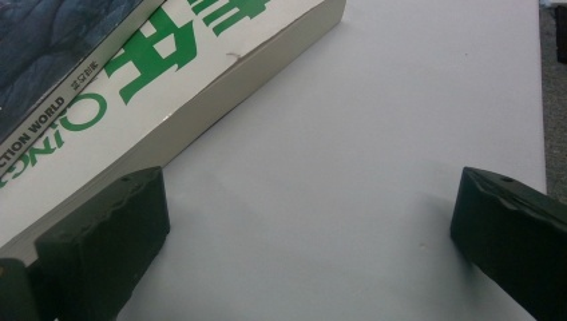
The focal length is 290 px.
Now find how far pixel column 130, row 59 is from the stacked books located at column 166, row 74.
0.7in
Now find how far pixel column 197, row 181 is from pixel column 174, row 126.
0.8in
Now find how far pixel column 234, row 248 is from pixel column 507, row 31.
6.3in
Now find how far pixel column 302, row 298 is from pixel column 68, row 50.
4.4in
what is distance of pixel column 507, row 31 to the camera
Maybe 5.5in.
